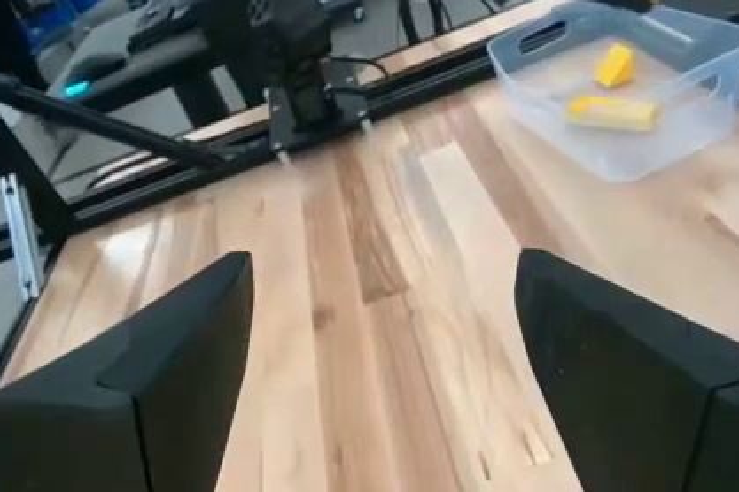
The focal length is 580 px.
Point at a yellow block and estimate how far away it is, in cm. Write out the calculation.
Pixel: (601, 112)
Endpoints: (567, 107), (657, 119)
Size in the image = sqrt((657 - 567)**2 + (119 - 107)**2) = 91 px
True size ~ 7.0 cm
Distance = focal length * true size / size in the image = 580 * 7.0 / 91 = 44.6 cm
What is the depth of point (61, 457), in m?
0.045
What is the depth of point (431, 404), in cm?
37.1
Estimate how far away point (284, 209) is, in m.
0.624
